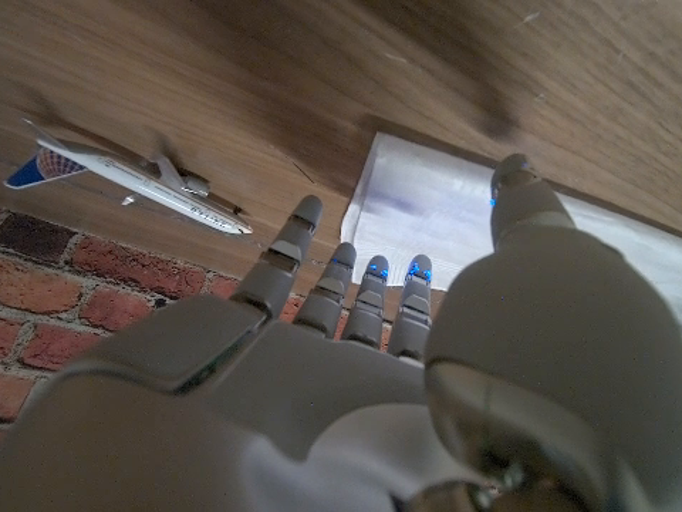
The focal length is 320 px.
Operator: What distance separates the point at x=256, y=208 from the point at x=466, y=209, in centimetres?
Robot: Around 18.1 cm.
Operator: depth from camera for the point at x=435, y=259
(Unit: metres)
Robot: Around 0.277 m.
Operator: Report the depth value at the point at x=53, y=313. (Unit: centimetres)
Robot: Around 55.1 cm.
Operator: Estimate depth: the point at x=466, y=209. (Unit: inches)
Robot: Around 7.2 in.
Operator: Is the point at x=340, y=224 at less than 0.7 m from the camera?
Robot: Yes.
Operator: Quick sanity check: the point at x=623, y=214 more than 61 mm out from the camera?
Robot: Yes.
